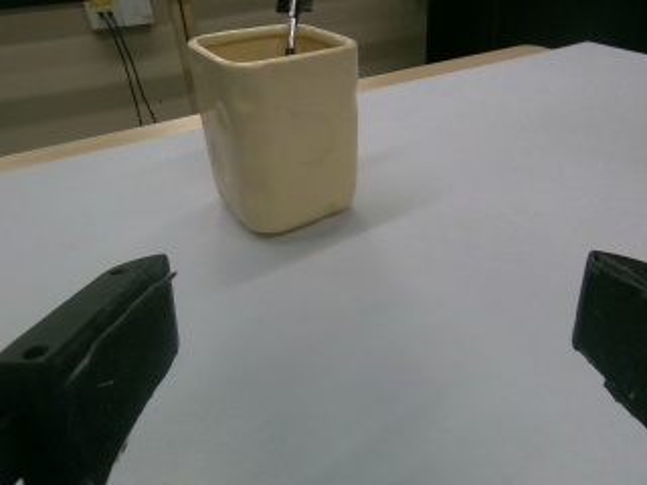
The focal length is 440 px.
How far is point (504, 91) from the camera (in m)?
0.490
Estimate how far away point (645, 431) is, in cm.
17.7
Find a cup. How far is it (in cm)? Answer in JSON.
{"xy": [282, 130], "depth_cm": 23.9}
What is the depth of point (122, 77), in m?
1.318
